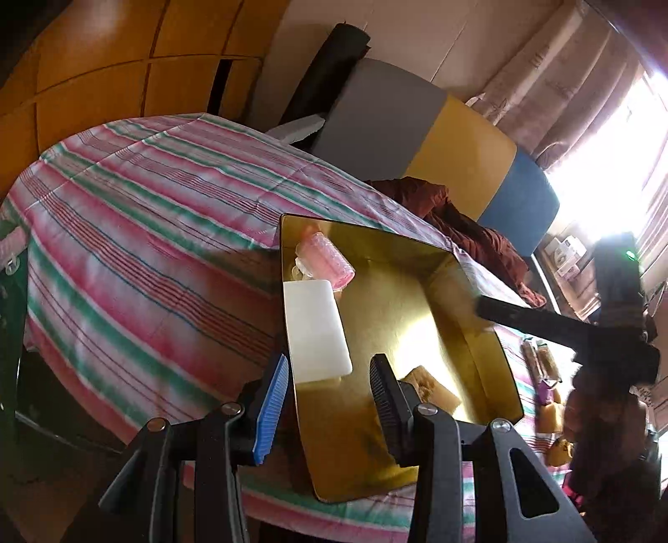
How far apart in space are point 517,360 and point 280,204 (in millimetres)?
497

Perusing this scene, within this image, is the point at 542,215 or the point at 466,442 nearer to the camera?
the point at 466,442

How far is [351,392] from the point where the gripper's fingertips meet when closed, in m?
0.117

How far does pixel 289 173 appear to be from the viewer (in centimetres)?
43.5

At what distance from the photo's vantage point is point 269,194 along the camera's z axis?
0.371 m

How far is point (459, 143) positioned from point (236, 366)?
1057 mm

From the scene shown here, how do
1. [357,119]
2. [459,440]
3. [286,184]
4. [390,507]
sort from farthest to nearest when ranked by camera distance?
1. [357,119]
2. [286,184]
3. [390,507]
4. [459,440]

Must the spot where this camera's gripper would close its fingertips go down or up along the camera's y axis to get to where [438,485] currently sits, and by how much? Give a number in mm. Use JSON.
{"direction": "down", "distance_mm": 16}

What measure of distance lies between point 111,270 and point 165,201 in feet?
0.436

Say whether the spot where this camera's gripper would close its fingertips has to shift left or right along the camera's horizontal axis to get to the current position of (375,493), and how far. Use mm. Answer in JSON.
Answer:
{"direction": "right", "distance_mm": 31}

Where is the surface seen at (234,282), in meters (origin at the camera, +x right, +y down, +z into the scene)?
(-0.098, -0.009, 0.255)

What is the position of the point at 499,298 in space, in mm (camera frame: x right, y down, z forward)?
(377, 14, 477)

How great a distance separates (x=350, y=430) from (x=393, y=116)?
102.2 centimetres

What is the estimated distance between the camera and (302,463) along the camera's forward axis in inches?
6.85

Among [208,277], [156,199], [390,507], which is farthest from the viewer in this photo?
[156,199]

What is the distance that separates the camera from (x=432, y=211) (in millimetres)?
632

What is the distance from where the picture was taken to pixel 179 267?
238 mm

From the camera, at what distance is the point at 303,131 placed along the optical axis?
0.708 metres

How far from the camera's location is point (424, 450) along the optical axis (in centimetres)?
6.7

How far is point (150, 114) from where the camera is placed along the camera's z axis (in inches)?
20.92

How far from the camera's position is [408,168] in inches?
35.34

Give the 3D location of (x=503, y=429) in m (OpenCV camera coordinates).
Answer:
(0.060, 0.047, 0.064)

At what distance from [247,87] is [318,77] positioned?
0.406 m

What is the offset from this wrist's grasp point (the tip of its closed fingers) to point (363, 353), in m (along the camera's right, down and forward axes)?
(0.037, 0.030, 0.130)

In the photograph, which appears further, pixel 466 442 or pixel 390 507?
pixel 390 507

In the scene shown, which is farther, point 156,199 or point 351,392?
point 156,199

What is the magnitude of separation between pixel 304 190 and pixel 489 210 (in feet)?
2.928
